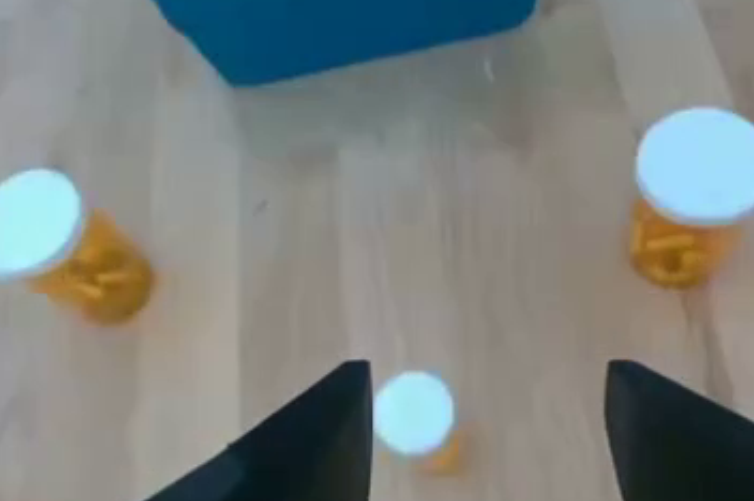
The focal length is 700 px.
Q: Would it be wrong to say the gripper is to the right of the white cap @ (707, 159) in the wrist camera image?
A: Yes.
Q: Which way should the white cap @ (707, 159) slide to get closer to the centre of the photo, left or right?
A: Left.
